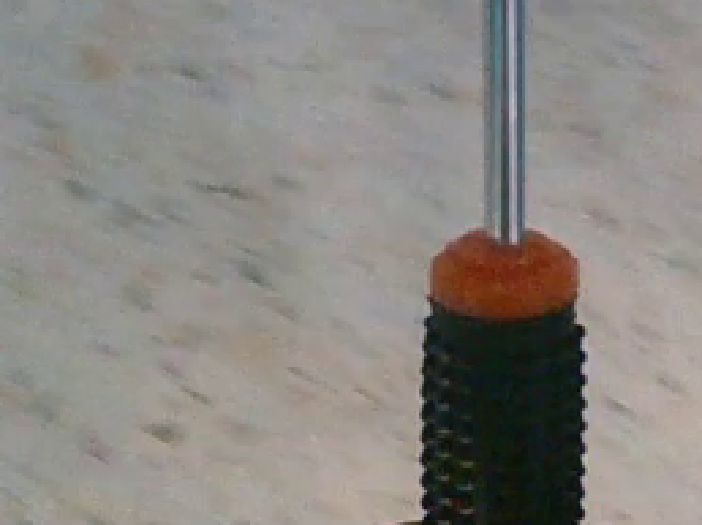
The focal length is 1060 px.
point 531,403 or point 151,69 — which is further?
point 151,69

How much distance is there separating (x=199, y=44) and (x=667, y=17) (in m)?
0.073

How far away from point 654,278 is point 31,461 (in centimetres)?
9.8

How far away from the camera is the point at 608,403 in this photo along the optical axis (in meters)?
0.171

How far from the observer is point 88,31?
0.146 meters

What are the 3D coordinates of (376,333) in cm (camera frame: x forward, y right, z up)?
(16.1, 0.4, -1.1)

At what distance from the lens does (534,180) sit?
16.3 centimetres

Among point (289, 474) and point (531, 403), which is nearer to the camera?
point (531, 403)

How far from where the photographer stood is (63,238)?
15.0 cm

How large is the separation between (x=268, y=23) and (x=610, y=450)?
0.088m

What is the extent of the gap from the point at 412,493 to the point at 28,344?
0.061 metres

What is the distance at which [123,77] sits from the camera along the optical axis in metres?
0.148

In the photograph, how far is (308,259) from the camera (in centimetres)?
15.7

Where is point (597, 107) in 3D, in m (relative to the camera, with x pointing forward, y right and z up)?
(0.163, 0.039, 0.024)

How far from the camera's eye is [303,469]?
0.533 feet

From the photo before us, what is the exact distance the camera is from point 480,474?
83 mm
